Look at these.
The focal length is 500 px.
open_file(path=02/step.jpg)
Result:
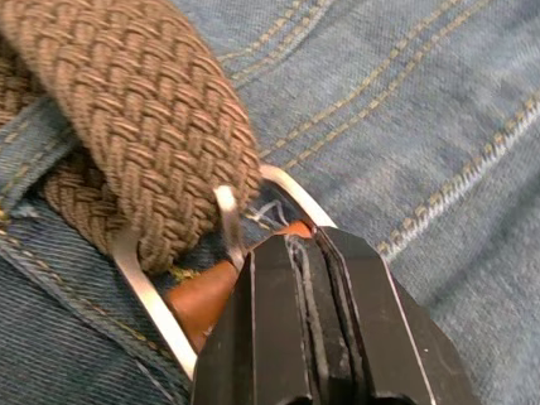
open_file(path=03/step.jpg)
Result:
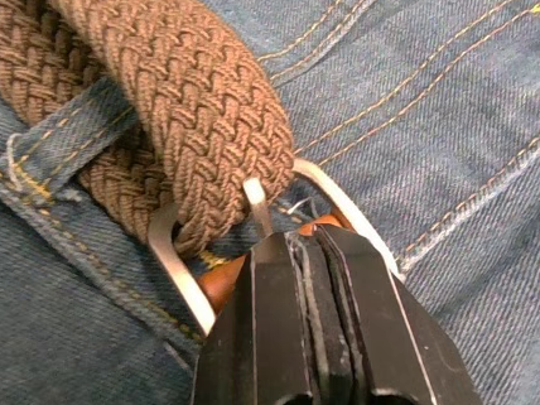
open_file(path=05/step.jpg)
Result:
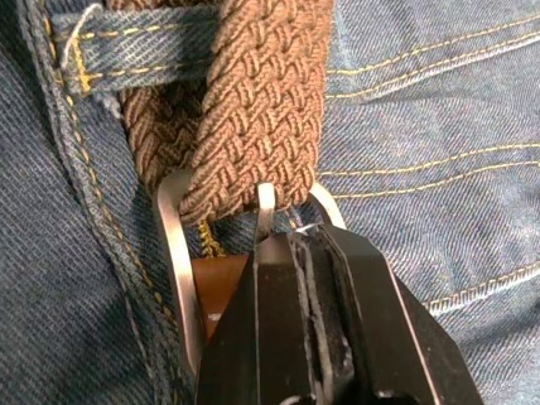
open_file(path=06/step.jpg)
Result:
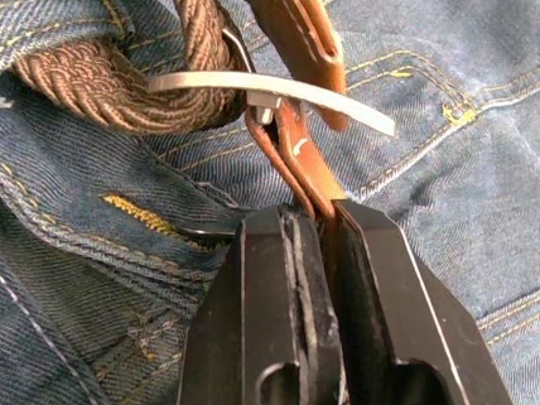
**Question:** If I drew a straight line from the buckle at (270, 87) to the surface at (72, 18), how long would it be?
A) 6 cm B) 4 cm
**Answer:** B) 4 cm

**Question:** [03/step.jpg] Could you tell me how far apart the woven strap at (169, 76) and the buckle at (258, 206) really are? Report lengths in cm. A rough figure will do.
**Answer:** 3 cm.

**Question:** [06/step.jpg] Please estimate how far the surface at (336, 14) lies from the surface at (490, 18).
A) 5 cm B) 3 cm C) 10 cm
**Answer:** C) 10 cm

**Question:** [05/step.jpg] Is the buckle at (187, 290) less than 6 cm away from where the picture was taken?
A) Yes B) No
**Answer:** B) No

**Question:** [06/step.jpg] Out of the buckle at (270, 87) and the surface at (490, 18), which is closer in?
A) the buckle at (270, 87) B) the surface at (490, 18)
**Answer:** A) the buckle at (270, 87)

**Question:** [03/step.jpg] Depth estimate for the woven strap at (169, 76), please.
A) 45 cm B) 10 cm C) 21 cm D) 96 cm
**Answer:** B) 10 cm

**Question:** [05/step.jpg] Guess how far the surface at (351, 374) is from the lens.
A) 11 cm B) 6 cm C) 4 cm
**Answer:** B) 6 cm

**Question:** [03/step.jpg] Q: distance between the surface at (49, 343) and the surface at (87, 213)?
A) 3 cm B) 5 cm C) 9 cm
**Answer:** A) 3 cm

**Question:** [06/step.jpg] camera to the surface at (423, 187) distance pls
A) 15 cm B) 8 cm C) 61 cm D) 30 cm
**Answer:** A) 15 cm

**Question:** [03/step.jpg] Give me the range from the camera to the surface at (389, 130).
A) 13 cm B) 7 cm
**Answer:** A) 13 cm

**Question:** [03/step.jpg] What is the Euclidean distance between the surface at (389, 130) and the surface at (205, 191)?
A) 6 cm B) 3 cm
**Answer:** A) 6 cm

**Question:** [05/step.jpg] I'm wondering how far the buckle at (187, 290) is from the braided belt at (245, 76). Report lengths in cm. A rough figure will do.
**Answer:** 4 cm.

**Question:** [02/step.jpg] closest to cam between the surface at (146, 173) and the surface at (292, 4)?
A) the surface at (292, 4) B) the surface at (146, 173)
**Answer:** B) the surface at (146, 173)

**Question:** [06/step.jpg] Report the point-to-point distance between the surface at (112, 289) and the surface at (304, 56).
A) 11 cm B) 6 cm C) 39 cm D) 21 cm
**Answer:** B) 6 cm

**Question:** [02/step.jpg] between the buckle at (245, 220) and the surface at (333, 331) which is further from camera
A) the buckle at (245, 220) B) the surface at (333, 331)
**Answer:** A) the buckle at (245, 220)

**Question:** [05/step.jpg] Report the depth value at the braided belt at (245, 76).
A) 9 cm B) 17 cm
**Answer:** A) 9 cm

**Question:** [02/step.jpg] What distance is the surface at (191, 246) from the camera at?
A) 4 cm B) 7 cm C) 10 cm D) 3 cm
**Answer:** C) 10 cm

